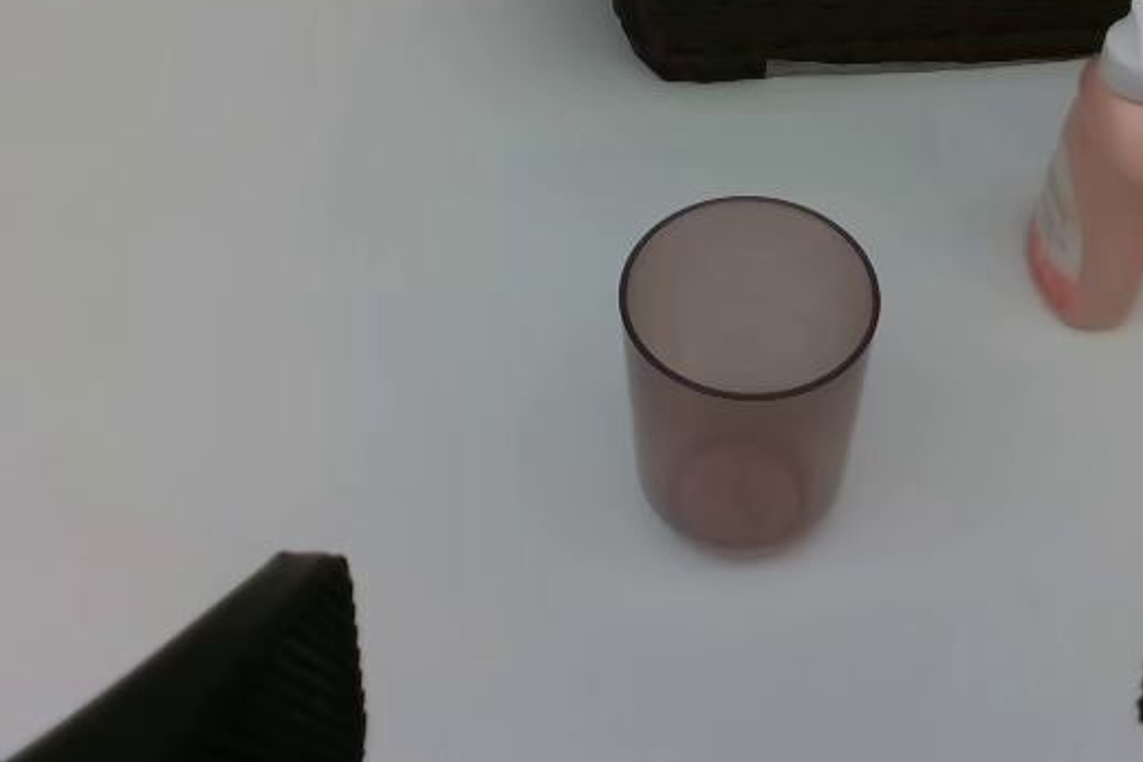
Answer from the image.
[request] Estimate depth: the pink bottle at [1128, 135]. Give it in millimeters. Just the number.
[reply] 413
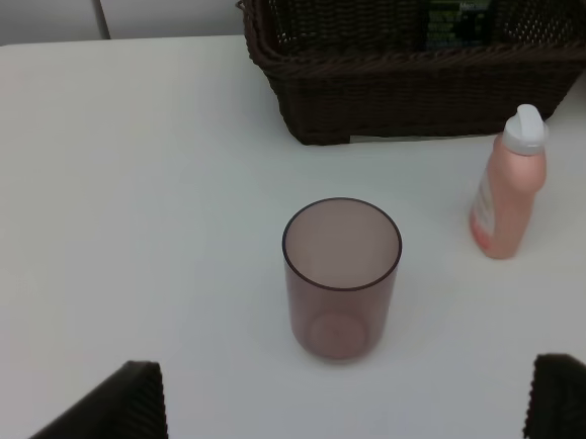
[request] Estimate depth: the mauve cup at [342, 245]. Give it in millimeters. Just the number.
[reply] 400
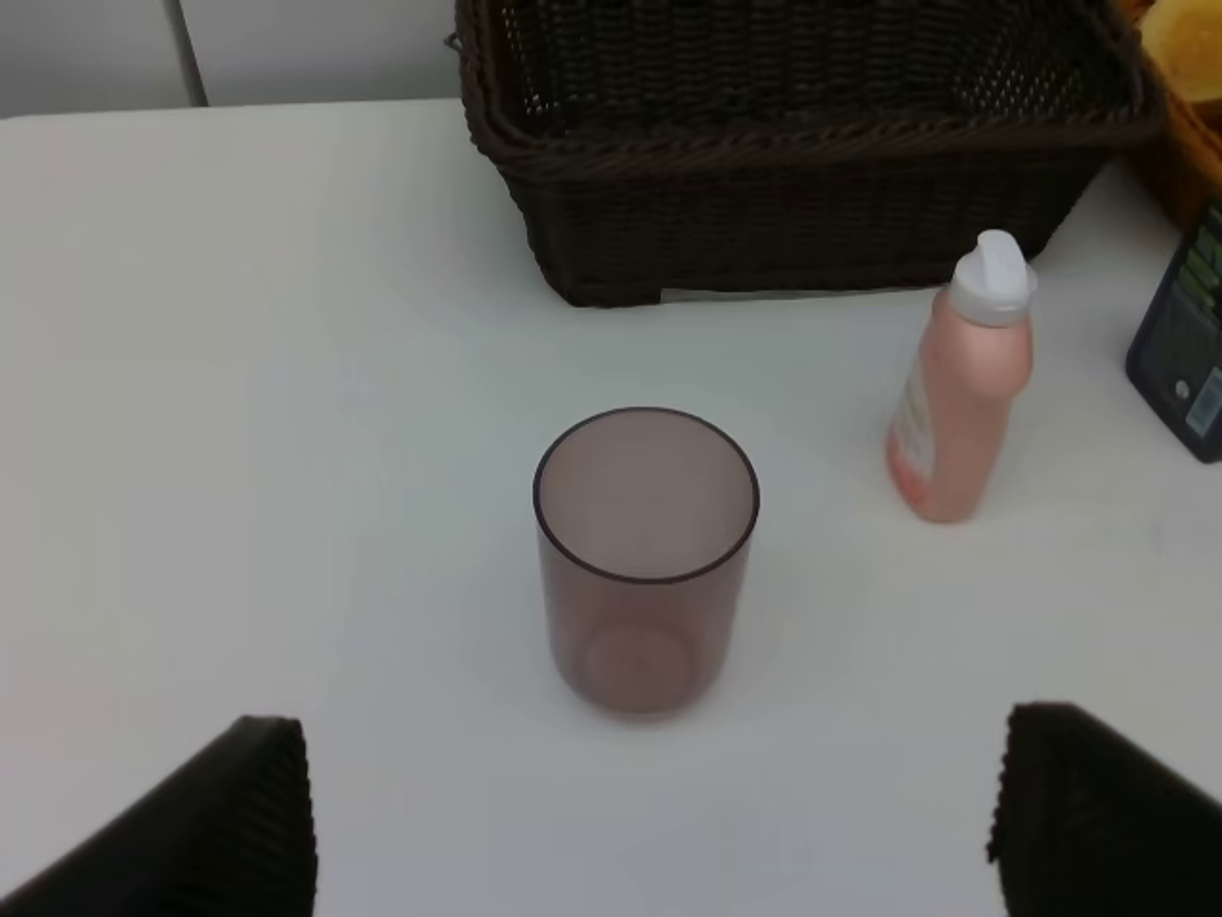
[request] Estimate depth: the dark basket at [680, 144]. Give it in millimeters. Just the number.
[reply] 468
